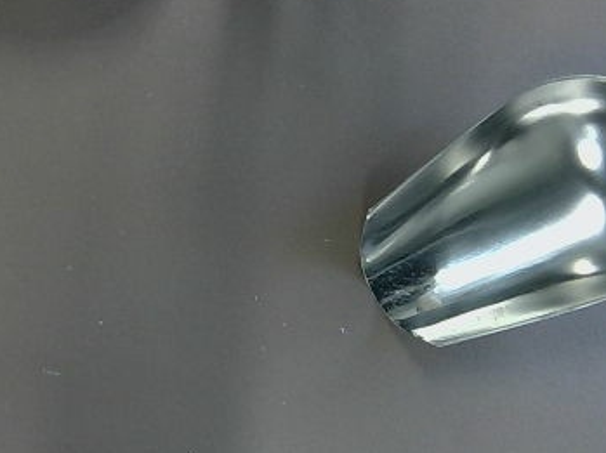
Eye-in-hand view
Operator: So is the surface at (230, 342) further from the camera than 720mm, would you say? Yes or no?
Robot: no
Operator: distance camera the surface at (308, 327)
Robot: 37.8cm
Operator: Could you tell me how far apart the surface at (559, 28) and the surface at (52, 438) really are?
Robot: 31.3cm
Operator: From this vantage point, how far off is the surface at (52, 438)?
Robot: 37.0cm
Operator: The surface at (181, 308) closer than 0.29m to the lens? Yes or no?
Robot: no
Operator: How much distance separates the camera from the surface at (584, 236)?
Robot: 35.8cm
